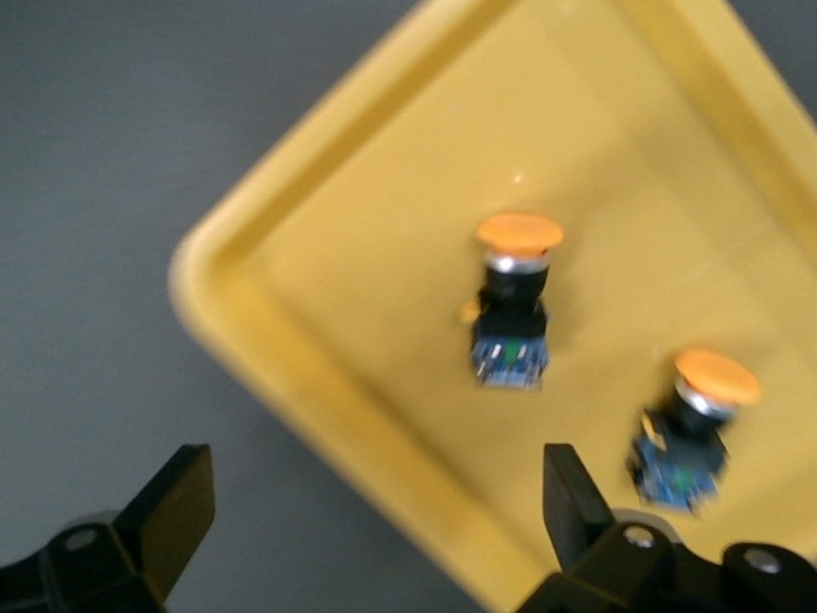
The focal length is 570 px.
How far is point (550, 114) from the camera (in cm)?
26.8
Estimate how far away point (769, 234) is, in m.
0.277
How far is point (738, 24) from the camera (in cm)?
22.9
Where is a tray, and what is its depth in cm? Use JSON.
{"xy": [590, 88], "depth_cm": 26.3}
